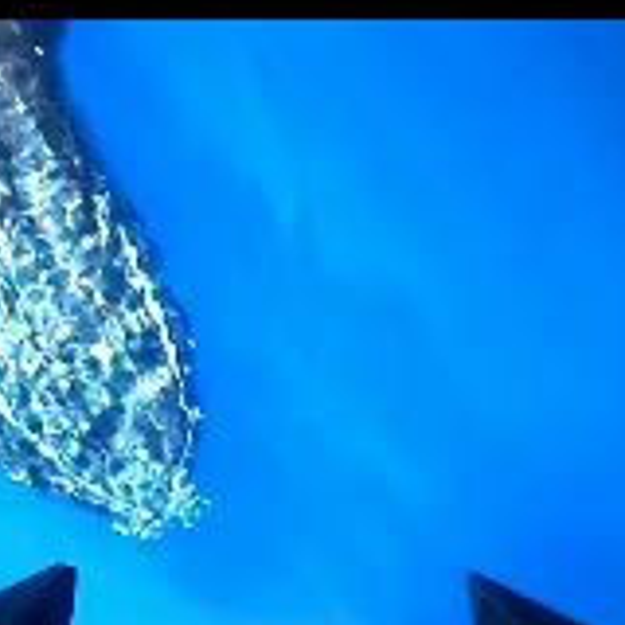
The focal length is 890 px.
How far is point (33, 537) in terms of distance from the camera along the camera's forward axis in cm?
37.5

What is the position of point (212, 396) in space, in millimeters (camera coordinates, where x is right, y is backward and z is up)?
(-45, -407, -38)

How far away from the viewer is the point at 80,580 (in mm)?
382

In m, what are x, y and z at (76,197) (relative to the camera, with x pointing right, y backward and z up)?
(-0.101, -0.382, 0.050)

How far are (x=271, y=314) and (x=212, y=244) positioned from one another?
0.043 metres

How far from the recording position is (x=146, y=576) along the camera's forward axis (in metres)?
0.393

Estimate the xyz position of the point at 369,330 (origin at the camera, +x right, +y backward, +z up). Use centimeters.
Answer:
(2.7, -43.8, -0.9)

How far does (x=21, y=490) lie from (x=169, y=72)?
19.6 cm

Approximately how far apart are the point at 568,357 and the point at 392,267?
0.108m

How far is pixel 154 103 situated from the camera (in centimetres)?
40.2

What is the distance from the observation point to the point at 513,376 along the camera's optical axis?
0.466 meters

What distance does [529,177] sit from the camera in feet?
1.541

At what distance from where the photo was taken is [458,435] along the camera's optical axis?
1.487ft

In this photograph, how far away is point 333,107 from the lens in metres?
0.432

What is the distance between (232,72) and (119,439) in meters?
0.173

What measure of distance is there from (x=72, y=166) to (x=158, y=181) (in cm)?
3.9

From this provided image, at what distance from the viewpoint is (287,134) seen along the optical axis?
1.390 feet

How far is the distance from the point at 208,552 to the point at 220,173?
0.174 m
